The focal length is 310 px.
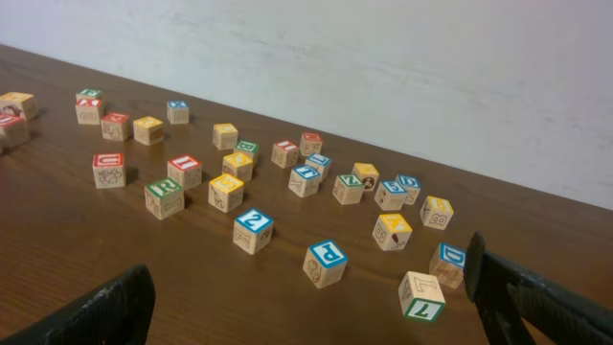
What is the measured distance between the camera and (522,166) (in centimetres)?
56.7

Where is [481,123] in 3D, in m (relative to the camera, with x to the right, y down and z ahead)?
(0.315, -0.085, 0.548)

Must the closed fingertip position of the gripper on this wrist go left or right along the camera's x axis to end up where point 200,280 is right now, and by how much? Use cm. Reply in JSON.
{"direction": "left", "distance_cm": 9.4}

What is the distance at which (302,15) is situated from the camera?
0.537 meters

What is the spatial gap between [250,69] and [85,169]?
1.105ft

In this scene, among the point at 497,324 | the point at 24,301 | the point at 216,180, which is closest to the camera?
the point at 497,324

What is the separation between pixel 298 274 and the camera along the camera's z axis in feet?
1.016

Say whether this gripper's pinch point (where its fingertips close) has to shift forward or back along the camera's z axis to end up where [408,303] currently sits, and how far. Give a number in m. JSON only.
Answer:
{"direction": "forward", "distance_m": 0.190}

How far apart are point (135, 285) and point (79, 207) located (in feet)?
1.021

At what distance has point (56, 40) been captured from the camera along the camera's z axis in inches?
26.49

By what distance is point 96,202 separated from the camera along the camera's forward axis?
34.0 cm

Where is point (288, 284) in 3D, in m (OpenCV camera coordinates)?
(-0.014, 0.109, 0.298)

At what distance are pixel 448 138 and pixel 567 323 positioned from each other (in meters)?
0.565

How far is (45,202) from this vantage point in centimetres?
32.6

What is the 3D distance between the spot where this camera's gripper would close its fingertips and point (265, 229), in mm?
228

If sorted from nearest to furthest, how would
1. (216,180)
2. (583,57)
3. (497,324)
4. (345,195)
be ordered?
(497,324), (216,180), (345,195), (583,57)

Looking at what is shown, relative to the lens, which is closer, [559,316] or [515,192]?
[559,316]

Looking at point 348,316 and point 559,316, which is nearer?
point 559,316

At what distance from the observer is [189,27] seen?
59.1 cm

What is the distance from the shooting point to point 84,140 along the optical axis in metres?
0.437

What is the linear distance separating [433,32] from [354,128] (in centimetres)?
21.0

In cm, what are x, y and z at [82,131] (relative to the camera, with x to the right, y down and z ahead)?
(-32.7, -5.8, 45.6)

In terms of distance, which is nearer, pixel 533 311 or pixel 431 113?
pixel 533 311

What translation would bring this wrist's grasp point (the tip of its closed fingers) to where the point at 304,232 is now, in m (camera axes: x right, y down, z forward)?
(0.001, 0.037, 0.270)

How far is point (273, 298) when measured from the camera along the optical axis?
28.2 cm

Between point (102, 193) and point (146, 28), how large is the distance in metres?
0.410

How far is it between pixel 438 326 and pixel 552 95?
444 mm
